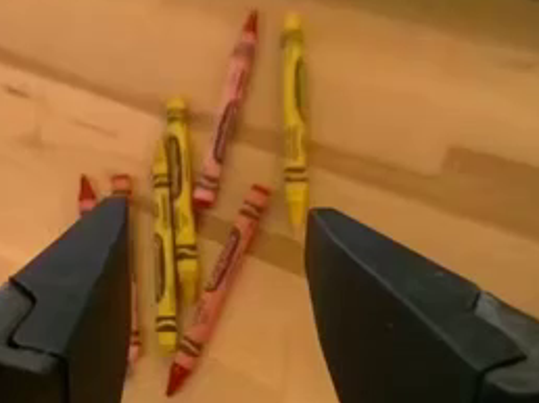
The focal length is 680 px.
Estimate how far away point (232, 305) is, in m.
0.283
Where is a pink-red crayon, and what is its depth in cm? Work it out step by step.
Position in the image: (197, 333)
Edges: (169, 395), (264, 188)
Apparent size = sqrt((264 - 169)^2 + (395 - 188)^2) = 228 px
Real size: about 9.4 cm
Distance from the camera = focal length * real size / apparent size = 680 * 9.4 / 228 = 28.0 cm
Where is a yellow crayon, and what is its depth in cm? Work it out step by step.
Position in the image: (291, 42)
Edges: (293, 13), (296, 226)
Apparent size = sqrt((296 - 293)^2 + (226 - 13)^2) = 213 px
Real size: about 9.4 cm
Distance from the camera = focal length * real size / apparent size = 680 * 9.4 / 213 = 30.0 cm
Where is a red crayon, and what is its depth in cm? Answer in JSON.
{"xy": [120, 178], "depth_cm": 31.1}
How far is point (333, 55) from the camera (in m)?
0.299
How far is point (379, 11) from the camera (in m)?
0.297
